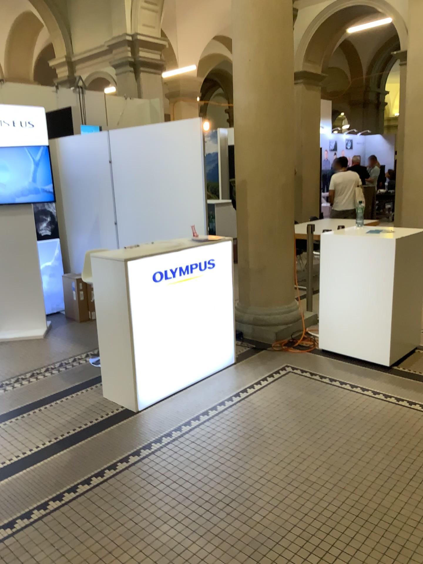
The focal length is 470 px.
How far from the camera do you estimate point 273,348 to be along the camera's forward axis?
13.6 feet

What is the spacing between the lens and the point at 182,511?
2.14 m

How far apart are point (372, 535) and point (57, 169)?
4021mm

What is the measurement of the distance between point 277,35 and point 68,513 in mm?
3801

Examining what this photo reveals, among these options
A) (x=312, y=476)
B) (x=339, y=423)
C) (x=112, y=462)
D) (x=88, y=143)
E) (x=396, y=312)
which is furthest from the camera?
(x=88, y=143)

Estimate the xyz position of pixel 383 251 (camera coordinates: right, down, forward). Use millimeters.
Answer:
(1238, -211, 3414)

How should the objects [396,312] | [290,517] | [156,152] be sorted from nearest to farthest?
[290,517] → [396,312] → [156,152]

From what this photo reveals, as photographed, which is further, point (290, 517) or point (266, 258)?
point (266, 258)

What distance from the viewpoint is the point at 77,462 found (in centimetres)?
254

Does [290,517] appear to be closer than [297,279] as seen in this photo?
Yes

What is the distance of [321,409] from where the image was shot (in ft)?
9.82

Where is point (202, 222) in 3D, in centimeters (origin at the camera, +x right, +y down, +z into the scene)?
(-8, -50, 404)

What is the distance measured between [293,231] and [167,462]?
2512 mm

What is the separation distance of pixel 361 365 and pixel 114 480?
2.10 metres

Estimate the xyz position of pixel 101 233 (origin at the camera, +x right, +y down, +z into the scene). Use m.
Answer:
(-1.15, -0.48, 4.87)

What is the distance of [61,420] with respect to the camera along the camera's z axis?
2.99 m

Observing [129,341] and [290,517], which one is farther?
[129,341]

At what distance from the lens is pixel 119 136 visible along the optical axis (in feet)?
14.8

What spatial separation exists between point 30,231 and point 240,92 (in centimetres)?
236

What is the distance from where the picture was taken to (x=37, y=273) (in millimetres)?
4695

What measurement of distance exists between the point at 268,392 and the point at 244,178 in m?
1.89

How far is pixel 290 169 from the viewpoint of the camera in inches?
166

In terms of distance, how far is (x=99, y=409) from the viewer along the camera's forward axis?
3107mm
